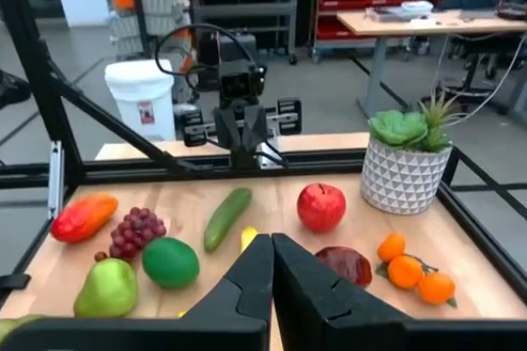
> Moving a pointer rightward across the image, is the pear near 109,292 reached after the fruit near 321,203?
No.
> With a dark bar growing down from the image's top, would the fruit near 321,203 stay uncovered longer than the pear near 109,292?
No.
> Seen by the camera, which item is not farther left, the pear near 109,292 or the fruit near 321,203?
The fruit.
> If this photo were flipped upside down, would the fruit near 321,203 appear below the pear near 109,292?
Yes.
